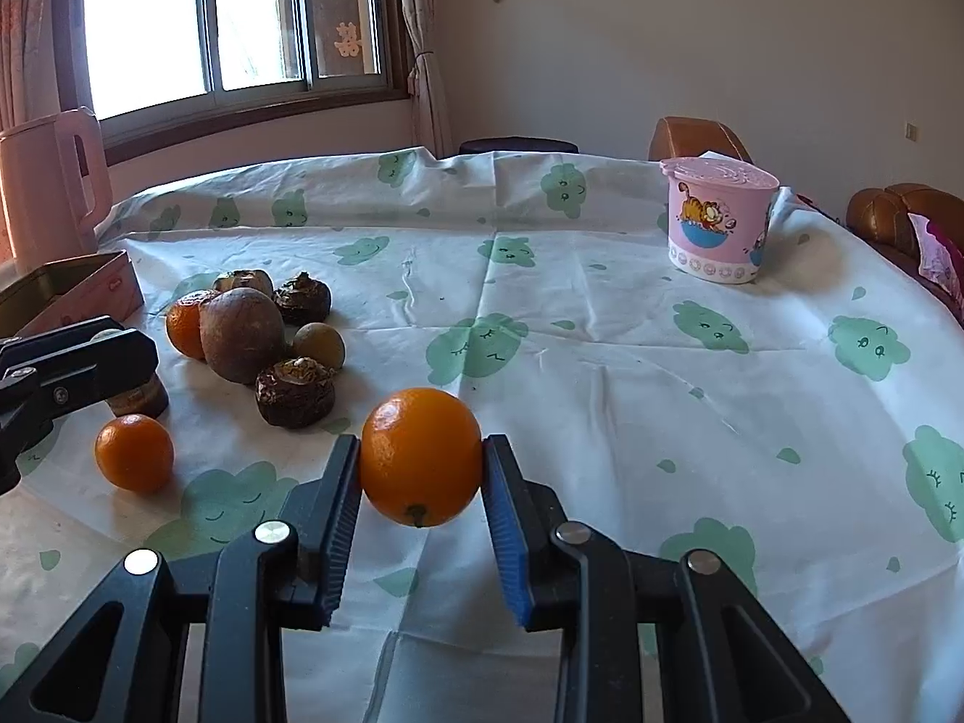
[request] Teleop here, how wide is the orange at (422, 436) so I can set the jaws?
[reply] That'd be about 0.031 m.
[request] Order the pink cup at (720, 200) and the orange at (422, 436) by distance to the camera: which is closest?
[reply] The orange, I think.
[request] Let me know the depth of the pink kettle at (51, 223).
[reply] 0.424 m, roughly.
